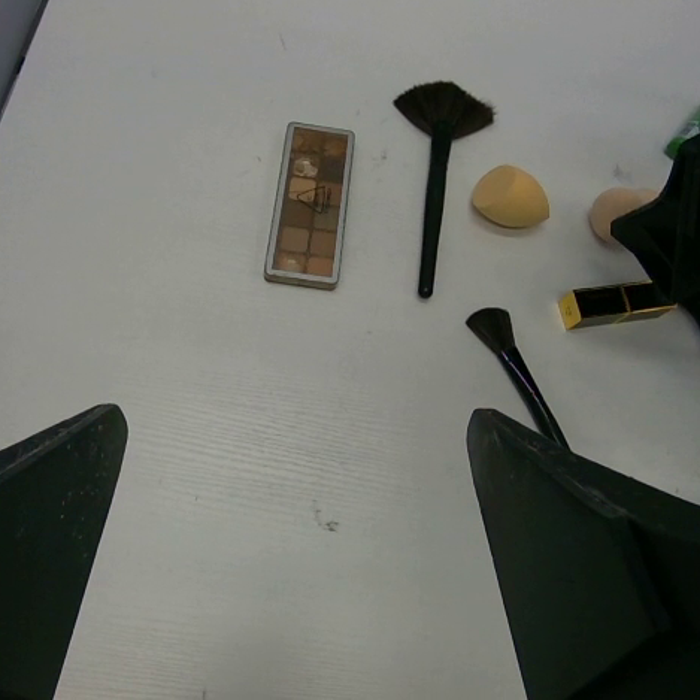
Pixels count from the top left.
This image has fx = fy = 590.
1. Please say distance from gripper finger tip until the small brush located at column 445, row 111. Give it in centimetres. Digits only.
38.0
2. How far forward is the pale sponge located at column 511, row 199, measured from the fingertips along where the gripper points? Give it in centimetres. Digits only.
25.7
